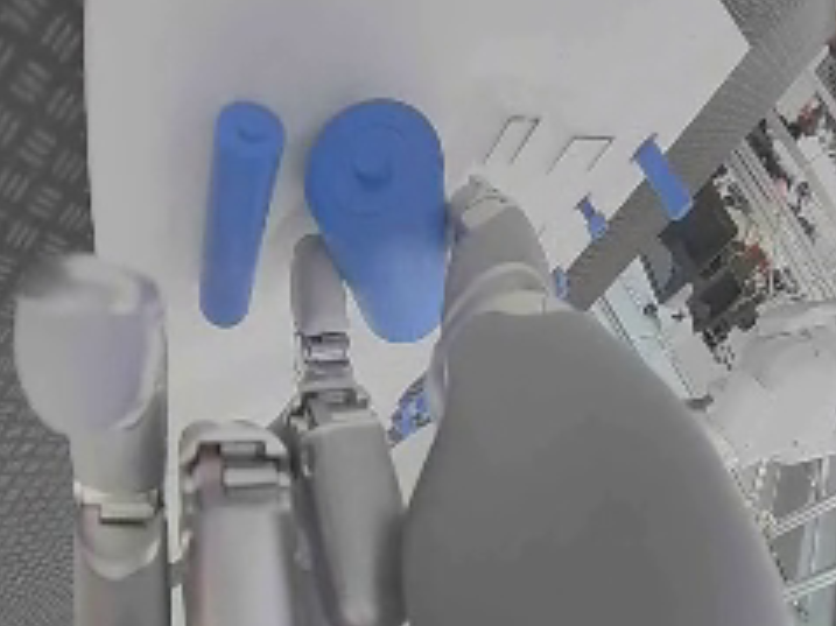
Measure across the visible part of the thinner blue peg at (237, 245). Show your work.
Physical size ~ 4.8 cm
Endpoints: (229, 327), (252, 105)
Size in the image = sqrt((252 - 229)**2 + (327 - 105)**2) = 223 px
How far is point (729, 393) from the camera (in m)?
0.323
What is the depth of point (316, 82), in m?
0.095
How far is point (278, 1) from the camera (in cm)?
7.5
